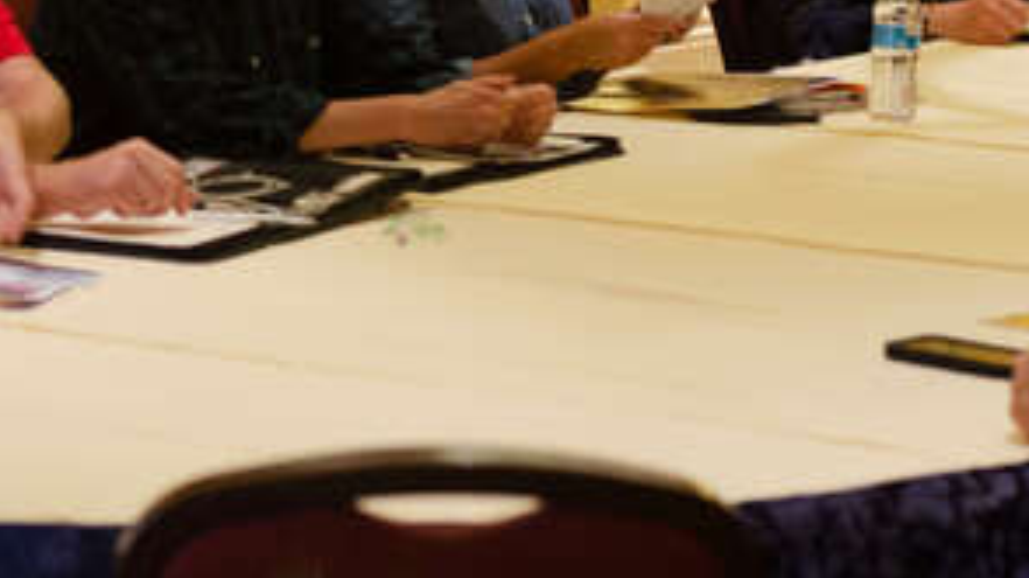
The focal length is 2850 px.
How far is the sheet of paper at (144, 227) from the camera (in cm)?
318.8
